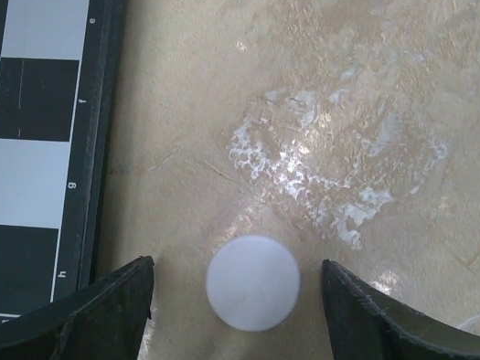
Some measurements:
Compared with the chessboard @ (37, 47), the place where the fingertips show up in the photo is lower.
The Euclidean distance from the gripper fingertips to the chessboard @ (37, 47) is 12.6 cm.
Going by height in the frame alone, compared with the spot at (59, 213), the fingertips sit lower.
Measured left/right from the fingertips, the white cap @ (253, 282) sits 0.7 cm to the right.
